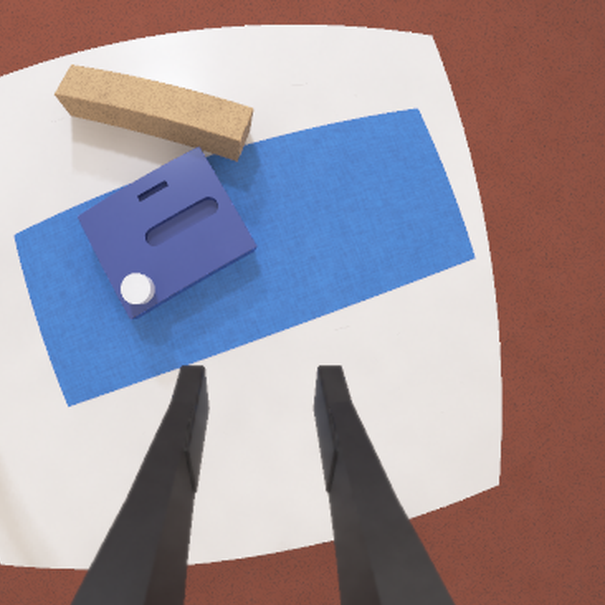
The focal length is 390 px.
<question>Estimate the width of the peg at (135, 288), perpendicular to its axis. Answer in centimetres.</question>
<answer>2.7</answer>
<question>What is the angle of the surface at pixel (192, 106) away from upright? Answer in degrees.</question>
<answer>90</answer>
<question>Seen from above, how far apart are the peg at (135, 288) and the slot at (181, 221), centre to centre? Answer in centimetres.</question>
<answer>7.4</answer>
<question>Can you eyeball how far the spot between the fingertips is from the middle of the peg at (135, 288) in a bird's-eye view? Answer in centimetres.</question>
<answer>9.5</answer>
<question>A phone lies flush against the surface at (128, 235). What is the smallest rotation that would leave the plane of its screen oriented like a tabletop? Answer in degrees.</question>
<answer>0</answer>
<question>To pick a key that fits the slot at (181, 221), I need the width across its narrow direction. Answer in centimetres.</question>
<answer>1.9</answer>
